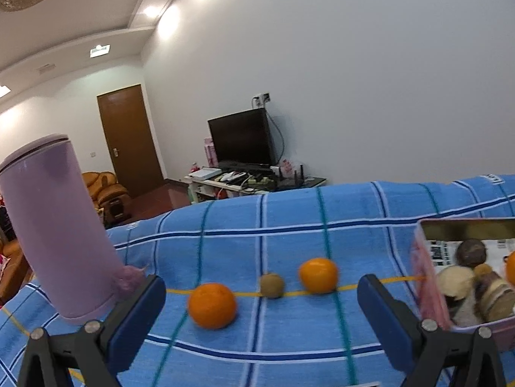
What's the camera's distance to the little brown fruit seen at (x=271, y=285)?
22.4 centimetres

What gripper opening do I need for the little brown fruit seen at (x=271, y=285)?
2.7 centimetres

